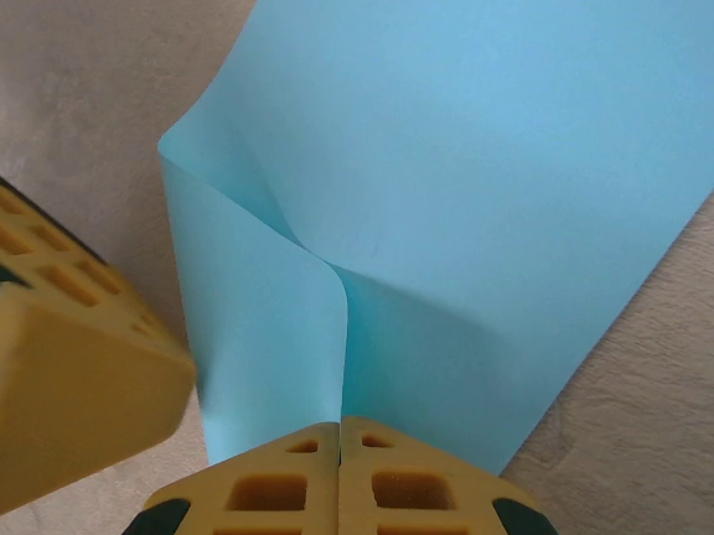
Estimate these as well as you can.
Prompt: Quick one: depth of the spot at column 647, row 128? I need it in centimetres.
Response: Depth: 7.7 cm.

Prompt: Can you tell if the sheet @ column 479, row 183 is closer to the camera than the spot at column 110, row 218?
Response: Yes.

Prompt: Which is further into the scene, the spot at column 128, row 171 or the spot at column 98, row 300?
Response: I'd go with the spot at column 128, row 171.

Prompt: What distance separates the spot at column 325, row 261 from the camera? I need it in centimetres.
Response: 10.0 cm or so.

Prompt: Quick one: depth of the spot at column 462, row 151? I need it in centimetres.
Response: About 8.9 cm from the camera.

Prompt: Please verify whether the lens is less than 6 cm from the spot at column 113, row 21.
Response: No.

